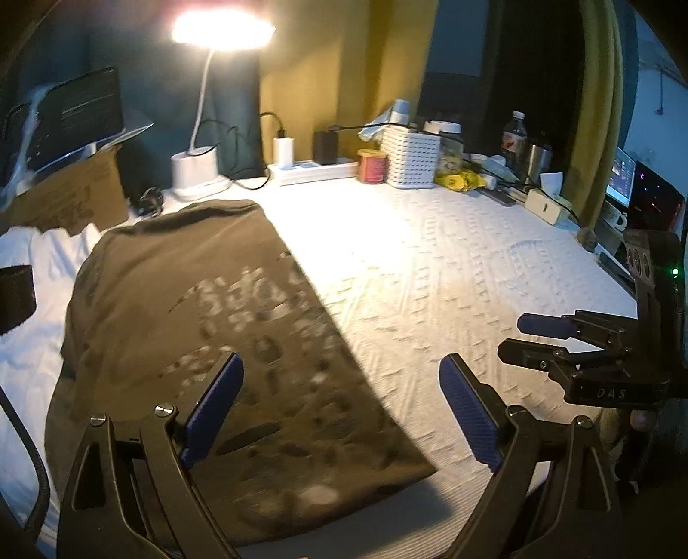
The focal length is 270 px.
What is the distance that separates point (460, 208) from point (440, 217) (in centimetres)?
7.3

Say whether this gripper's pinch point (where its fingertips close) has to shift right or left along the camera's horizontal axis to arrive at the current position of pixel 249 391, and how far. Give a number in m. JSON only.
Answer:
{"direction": "left", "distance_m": 0.057}

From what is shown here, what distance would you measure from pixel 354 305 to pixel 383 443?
13.0 cm

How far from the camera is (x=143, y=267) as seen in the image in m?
0.21

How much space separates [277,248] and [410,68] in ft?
1.47

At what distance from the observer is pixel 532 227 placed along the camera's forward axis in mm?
411

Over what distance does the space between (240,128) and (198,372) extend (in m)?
0.46

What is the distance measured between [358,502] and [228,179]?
1.677ft

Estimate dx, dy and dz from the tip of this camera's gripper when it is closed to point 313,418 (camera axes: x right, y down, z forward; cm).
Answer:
(-1.7, 4.5, 1.3)

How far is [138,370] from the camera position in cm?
13.6

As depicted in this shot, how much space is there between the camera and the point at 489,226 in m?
0.39

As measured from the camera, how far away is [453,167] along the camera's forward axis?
0.48 m

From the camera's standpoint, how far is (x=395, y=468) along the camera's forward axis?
117 mm

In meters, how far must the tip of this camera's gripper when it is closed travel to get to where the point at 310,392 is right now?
0.05

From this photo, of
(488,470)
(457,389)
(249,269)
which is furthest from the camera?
(249,269)

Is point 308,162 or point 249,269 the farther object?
point 308,162

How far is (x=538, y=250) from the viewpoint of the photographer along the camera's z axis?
1.135 ft

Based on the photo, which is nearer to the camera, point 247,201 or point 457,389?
point 457,389

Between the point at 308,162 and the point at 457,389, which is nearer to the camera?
the point at 457,389

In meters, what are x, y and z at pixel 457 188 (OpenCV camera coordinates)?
(0.243, -0.202, 0.491)

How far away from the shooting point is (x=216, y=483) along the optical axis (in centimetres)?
10.2

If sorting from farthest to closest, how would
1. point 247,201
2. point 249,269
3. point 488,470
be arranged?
point 247,201 > point 249,269 > point 488,470

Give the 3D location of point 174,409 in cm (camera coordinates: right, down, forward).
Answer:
(-5.6, 4.2, 6.9)

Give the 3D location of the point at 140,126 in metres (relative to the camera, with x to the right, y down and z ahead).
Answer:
(-0.304, -0.240, 0.256)

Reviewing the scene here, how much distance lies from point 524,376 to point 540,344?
0.06 meters

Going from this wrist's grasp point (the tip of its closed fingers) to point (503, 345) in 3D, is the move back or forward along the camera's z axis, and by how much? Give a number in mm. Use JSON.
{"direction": "forward", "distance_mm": 31}

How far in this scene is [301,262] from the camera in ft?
0.92
